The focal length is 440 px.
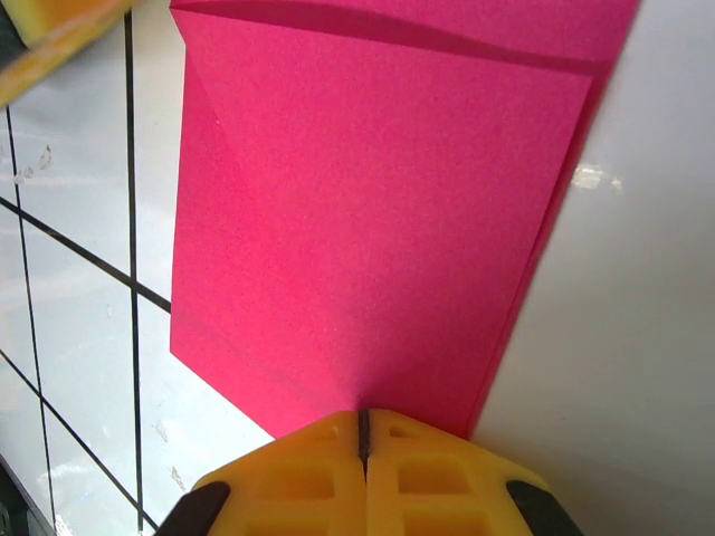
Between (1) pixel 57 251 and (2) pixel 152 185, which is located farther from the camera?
(1) pixel 57 251

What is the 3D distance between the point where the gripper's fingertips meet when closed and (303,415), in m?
0.02

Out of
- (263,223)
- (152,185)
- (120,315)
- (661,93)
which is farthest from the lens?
(120,315)

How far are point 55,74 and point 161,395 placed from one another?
11.7 cm

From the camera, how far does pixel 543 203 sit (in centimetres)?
6.4

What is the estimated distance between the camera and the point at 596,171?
61mm

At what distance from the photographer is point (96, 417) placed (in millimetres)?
190

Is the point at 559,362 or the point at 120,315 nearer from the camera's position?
the point at 559,362

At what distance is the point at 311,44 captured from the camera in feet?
0.27

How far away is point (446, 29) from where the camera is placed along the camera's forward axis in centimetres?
6.7

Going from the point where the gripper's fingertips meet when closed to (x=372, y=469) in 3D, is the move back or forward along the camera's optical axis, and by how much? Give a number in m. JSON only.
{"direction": "back", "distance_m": 0.027}

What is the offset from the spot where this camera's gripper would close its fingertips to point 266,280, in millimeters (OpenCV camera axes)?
(-24, -32, 12)

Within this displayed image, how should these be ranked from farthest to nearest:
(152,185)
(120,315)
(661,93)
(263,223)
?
1. (120,315)
2. (152,185)
3. (263,223)
4. (661,93)

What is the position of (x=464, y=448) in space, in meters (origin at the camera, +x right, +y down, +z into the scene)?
(0.018, 0.029, 0.072)

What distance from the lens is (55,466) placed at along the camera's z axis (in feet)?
0.80

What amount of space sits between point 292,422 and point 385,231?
5.7cm

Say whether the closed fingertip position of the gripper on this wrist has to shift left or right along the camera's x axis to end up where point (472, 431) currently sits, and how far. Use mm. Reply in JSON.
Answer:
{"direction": "right", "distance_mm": 19}

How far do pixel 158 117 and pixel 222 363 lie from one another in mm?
70

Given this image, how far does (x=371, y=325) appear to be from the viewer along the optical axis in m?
0.09

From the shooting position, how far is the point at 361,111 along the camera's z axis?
0.08 meters

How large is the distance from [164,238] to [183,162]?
0.085 ft

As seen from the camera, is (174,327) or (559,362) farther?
(174,327)

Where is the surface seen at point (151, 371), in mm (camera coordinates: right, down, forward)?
(-71, 34, 151)

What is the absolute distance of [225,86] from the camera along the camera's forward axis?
9.8cm

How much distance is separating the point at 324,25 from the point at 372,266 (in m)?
0.04

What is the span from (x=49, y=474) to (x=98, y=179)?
0.20 m

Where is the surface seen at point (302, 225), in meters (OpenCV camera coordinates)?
(-0.012, -0.010, 0.094)
